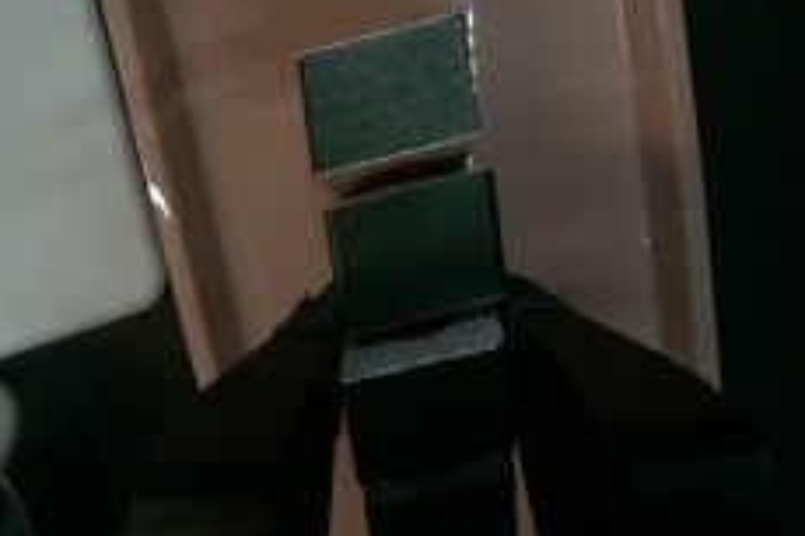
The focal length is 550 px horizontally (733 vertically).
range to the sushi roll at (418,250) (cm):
11
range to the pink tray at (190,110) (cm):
16
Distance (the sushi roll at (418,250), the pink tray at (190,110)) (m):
0.09
